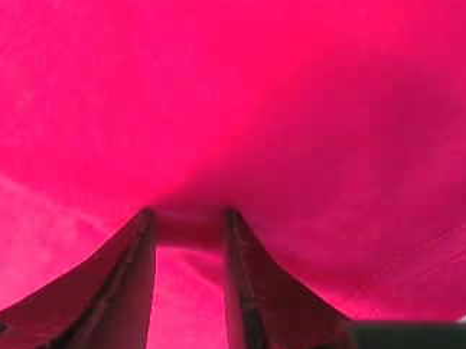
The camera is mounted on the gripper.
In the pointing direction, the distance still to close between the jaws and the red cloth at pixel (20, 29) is 2.0 centimetres.
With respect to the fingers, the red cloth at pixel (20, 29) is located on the left.
